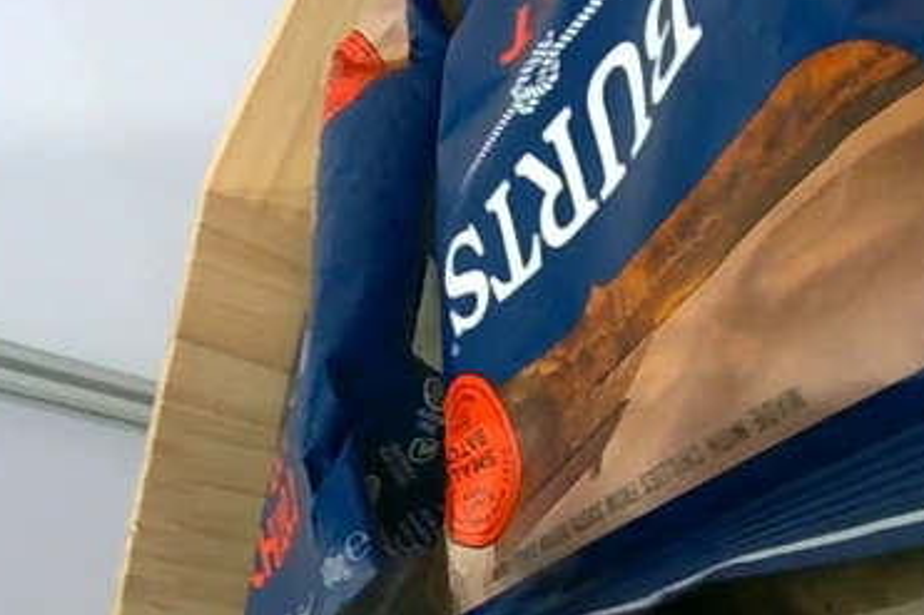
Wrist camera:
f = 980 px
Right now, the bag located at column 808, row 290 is 65 millimetres from the gripper tips.
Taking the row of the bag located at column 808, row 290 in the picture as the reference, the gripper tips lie below it.
